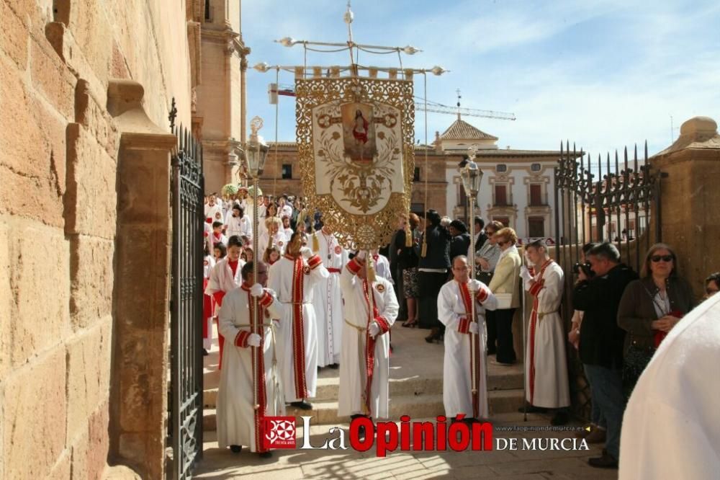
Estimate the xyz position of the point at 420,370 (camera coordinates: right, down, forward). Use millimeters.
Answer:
(792, 1701, 8219)

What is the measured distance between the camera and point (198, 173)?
209 inches

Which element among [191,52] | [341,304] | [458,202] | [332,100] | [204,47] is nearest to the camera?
[332,100]

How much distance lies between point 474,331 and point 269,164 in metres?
39.0

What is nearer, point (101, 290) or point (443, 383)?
point (101, 290)

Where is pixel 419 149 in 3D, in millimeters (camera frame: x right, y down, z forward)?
(3742, -5692, 39781)

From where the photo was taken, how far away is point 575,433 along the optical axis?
664cm

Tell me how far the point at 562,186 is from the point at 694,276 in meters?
2.14

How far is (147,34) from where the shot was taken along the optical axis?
4906 mm

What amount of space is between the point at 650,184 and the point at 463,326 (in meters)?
2.37

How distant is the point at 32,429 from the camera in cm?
183

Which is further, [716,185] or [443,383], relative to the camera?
[443,383]

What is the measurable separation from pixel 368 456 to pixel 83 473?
394 centimetres

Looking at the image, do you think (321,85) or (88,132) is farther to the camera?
(321,85)

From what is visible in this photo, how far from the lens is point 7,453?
5.29 feet

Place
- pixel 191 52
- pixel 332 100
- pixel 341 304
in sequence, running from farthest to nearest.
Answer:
1. pixel 191 52
2. pixel 341 304
3. pixel 332 100

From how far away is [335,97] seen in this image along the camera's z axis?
24.1 feet

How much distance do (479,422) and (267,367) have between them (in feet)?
8.10

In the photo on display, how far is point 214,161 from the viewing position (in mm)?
30625

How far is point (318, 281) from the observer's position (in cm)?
794

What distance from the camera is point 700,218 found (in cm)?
566

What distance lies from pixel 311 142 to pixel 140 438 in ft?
14.8

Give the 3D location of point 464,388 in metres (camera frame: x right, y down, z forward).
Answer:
(1.13, 1.60, 6.84)
